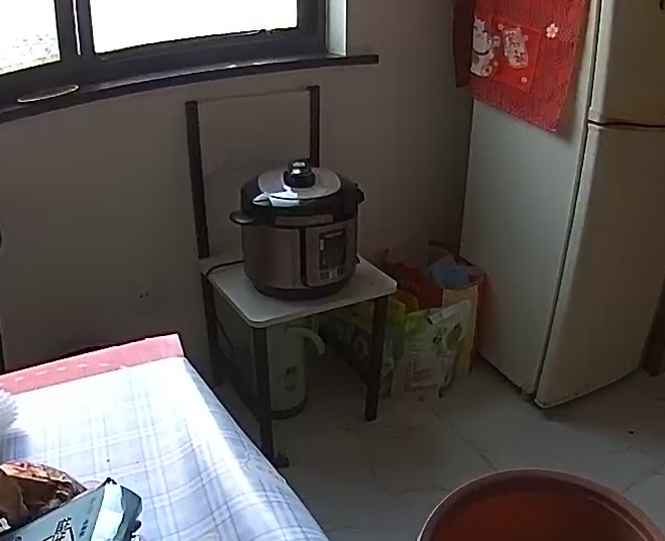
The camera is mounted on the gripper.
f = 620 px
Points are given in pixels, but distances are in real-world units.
**Distance from pixel 304,515 to pixel 607,122? Roughly is fine. Tell me briefly.**
About 1.3m, straight-line.

**What is the distance between the camera and pixel 489,194? Roughly is fine. Tell me briefly.**
Roughly 1.8m from the viewpoint.

**What is the depth value of pixel 495,279? Roughly is fine. Tell me briefly.**
It's roughly 1.8m from the lens.

